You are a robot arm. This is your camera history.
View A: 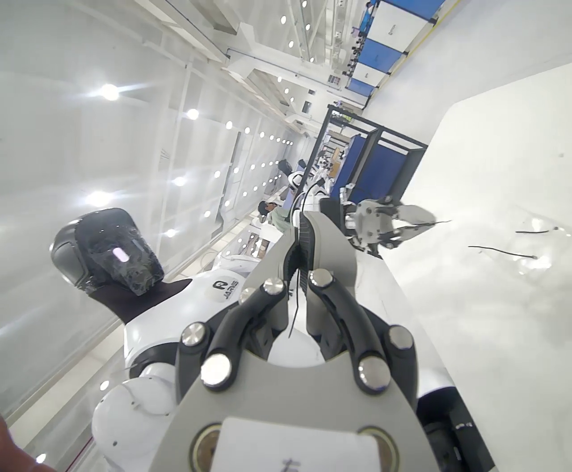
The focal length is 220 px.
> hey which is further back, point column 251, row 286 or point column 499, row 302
point column 499, row 302
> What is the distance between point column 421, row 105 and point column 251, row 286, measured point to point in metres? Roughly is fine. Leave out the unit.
3.4
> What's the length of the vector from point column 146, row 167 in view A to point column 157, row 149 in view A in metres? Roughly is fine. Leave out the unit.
0.4
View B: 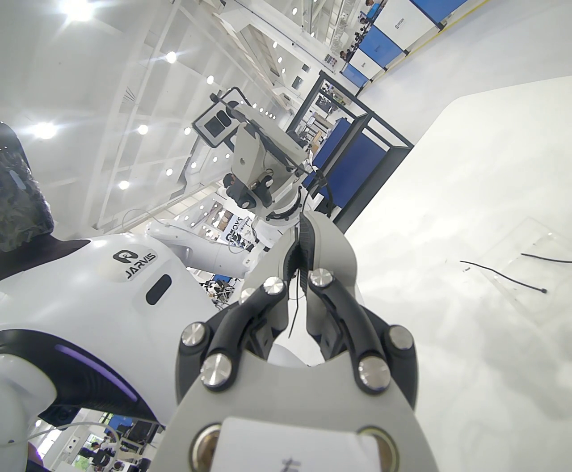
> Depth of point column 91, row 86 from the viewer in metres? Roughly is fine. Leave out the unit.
2.9
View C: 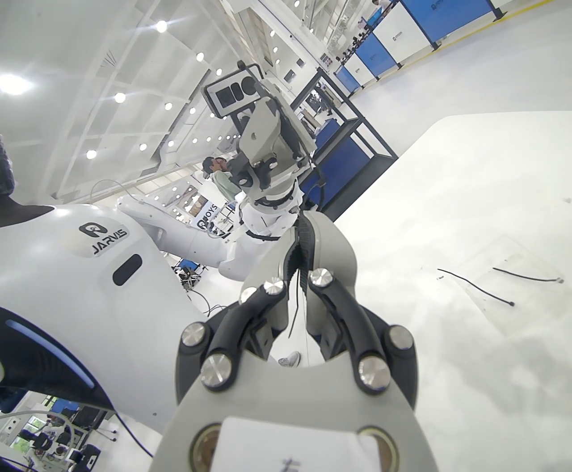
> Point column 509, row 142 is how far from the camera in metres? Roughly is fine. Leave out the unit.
0.4
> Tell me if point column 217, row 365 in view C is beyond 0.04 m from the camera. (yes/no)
Yes.
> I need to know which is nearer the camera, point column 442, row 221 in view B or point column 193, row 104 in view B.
point column 442, row 221 in view B
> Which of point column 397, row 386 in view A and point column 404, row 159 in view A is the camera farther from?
point column 404, row 159 in view A
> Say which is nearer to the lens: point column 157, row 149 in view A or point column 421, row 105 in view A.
point column 421, row 105 in view A
